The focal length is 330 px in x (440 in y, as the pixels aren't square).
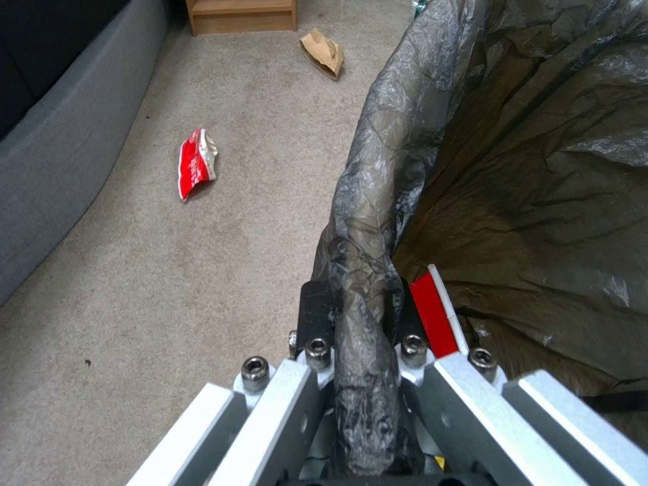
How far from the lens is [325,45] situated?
106.5 centimetres

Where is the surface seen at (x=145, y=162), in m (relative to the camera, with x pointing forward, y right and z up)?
(0.842, -0.456, 0.162)

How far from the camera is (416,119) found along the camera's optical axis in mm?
145

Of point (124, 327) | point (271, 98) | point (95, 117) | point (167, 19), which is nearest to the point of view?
point (124, 327)

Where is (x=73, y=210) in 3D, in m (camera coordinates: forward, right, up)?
(0.705, -0.538, 0.057)

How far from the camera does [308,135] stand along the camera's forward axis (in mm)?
891

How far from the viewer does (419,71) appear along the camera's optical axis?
14.7 centimetres

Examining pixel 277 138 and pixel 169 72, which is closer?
pixel 277 138

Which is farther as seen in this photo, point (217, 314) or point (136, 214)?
point (136, 214)

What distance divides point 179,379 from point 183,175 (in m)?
0.39

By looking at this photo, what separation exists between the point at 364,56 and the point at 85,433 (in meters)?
1.06

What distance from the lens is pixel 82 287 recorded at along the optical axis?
2.116ft

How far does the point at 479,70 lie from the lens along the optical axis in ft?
0.57

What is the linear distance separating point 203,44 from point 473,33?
1232mm

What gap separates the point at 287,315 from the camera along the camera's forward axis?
0.61 m

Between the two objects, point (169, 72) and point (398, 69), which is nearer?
point (398, 69)

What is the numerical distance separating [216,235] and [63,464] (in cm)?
37.9

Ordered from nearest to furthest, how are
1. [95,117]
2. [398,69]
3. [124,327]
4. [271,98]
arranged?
[398,69]
[124,327]
[95,117]
[271,98]

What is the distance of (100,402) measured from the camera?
0.53 m

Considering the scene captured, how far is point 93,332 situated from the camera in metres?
0.59

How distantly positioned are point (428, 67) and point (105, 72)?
0.92 metres

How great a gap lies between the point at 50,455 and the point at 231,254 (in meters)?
0.36

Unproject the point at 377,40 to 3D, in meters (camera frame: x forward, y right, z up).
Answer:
(1.174, 0.197, 0.552)
